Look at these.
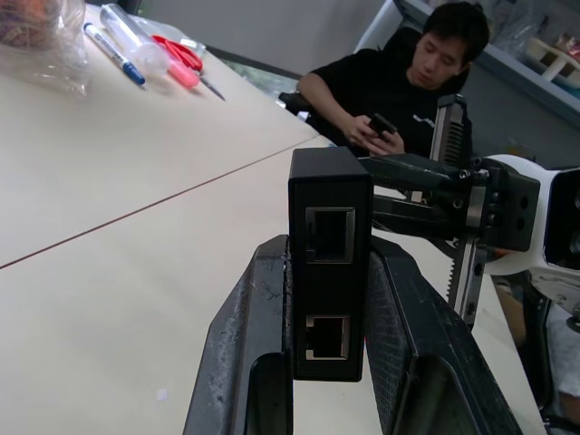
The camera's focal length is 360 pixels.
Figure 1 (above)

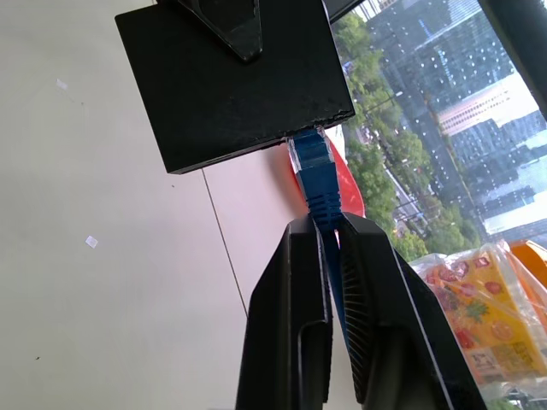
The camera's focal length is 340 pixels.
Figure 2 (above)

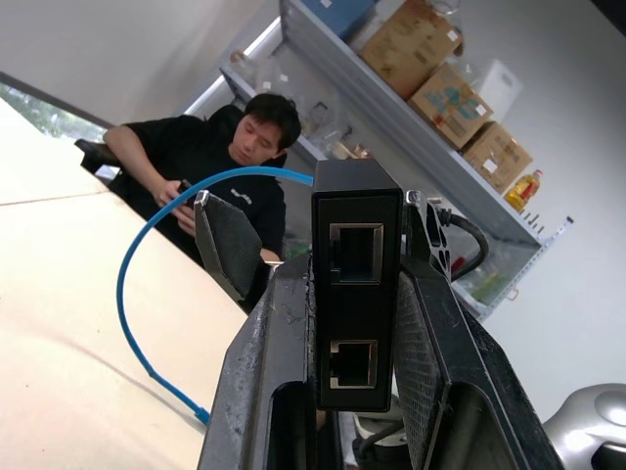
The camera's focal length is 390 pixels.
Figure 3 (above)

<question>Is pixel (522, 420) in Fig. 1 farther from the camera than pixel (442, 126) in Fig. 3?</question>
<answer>no</answer>
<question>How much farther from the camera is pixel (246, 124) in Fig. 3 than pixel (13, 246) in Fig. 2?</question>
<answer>104.2 centimetres</answer>
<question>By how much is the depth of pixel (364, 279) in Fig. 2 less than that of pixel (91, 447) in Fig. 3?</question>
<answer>17.1 centimetres</answer>
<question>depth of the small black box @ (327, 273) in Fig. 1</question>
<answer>around 8.8 centimetres</answer>
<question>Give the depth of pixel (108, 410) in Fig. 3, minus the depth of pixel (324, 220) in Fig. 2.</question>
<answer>17.5 centimetres</answer>
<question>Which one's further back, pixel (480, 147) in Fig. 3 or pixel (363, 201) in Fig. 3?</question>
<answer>pixel (480, 147) in Fig. 3</answer>
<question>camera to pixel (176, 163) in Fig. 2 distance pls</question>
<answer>around 10.3 centimetres</answer>
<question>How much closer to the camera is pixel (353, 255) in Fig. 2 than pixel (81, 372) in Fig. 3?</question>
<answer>20.4 centimetres</answer>
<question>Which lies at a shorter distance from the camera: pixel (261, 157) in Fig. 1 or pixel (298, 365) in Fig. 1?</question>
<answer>pixel (298, 365) in Fig. 1</answer>
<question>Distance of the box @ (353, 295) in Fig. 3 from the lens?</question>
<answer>around 8.9 centimetres</answer>
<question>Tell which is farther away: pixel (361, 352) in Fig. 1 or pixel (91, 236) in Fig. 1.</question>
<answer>pixel (91, 236) in Fig. 1</answer>
